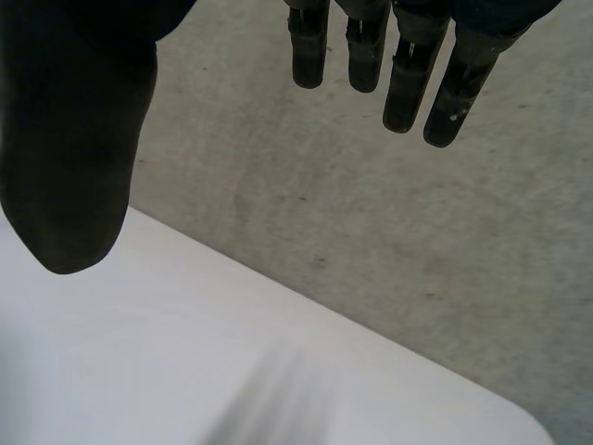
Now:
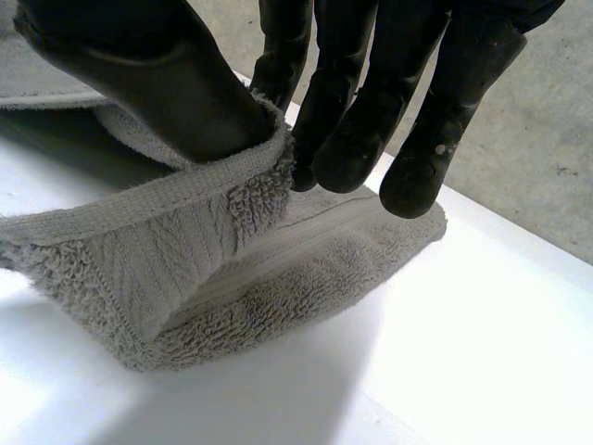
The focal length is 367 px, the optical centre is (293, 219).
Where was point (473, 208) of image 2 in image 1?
[360, 337]
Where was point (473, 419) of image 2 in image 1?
out of view
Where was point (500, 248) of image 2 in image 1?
[379, 397]
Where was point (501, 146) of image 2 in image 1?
[379, 276]
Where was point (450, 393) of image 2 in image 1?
out of view
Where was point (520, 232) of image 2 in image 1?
[403, 358]
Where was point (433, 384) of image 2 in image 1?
out of view
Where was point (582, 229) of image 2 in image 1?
[455, 347]
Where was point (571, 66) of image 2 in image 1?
[421, 210]
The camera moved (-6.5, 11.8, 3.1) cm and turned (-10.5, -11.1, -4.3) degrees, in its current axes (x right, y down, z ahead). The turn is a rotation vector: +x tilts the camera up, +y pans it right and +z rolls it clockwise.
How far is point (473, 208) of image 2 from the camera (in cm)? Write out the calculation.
In image 1: (360, 337)
Lens distortion: small
With the camera's turn undone = (360, 337) rotated by (10.5, 11.1, 4.3) degrees = (426, 278)
Shift in y = 278 - 208 = 70 px
Pixels from centre = 278 - 219 = 59 px
Depth = (focal length * move down - pixels from centre * move ahead) / shift = (367 * 11.8 - 59 * 3.1) / 70 = (4330.6 - 182.9) / 70 = 4147.7 / 70 = 59.3 cm
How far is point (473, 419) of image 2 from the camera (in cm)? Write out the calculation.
In image 1: out of view, so can't triangulate
Depth by eye ~ 19.1 cm
